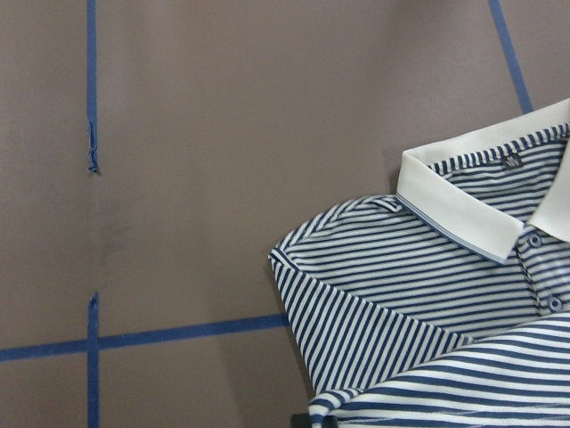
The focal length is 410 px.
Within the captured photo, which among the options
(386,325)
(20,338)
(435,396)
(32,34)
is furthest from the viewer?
(32,34)

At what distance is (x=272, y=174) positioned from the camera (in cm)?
36.9

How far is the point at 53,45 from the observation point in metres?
0.419

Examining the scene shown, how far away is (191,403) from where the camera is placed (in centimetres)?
32.7

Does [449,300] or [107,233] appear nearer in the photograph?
[449,300]

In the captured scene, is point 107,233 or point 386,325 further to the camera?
point 107,233

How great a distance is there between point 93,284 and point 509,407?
12.58 inches

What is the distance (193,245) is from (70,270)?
0.110 m

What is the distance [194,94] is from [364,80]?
161mm

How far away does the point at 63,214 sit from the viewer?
37.4 centimetres

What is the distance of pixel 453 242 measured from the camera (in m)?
0.341

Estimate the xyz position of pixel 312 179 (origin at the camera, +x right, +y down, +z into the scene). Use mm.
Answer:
(24, -32, 365)

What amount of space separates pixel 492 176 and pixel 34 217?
40.6cm

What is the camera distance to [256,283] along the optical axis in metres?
0.346

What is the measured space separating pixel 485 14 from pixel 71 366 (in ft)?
1.597

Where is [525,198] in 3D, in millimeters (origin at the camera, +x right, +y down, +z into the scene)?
(203, -15, 351)

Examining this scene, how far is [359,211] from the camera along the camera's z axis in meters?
0.350

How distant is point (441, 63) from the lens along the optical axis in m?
0.384

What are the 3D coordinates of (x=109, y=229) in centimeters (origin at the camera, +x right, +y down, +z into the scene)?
(-15.6, 1.2, 36.7)

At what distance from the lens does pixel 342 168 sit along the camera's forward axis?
366 millimetres

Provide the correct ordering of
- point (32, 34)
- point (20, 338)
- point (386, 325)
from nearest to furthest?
point (386, 325) < point (20, 338) < point (32, 34)

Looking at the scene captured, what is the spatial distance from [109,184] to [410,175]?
267mm
